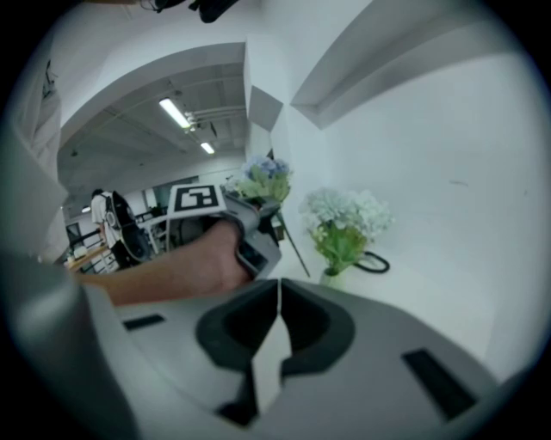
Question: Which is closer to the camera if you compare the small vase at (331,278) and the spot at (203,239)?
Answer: Comparing the small vase at (331,278) and the spot at (203,239), the smaller distance from the camera belongs to the spot at (203,239).

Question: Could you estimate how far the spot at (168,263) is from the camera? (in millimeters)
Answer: Relative to the camera, the spot at (168,263) sits at a depth of 98 mm.

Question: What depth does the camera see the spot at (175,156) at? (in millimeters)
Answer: The distance between the lens and the spot at (175,156) is 4456 mm.

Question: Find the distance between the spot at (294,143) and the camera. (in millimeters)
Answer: The distance from the camera to the spot at (294,143) comes out to 602 mm.

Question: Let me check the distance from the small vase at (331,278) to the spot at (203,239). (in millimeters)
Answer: Straight-line distance, the small vase at (331,278) to the spot at (203,239): 226 mm.

